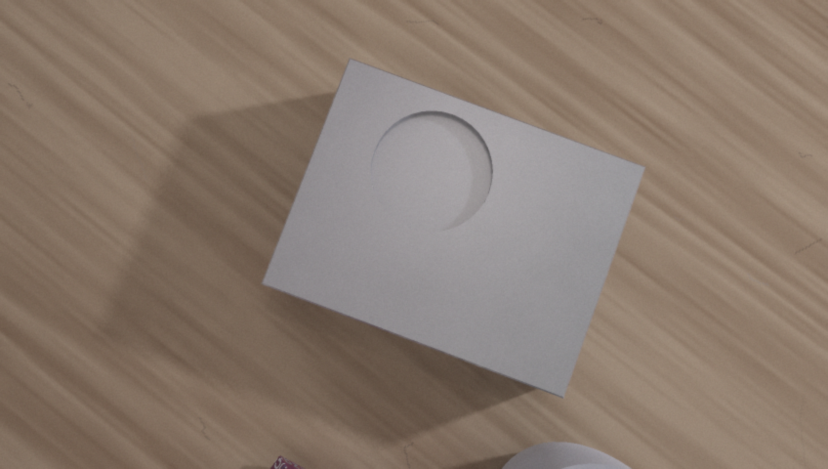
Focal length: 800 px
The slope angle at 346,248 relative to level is 0 degrees.
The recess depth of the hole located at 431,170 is 0.4 cm.
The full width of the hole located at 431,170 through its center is 3.9 cm.
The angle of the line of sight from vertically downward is 5 degrees.
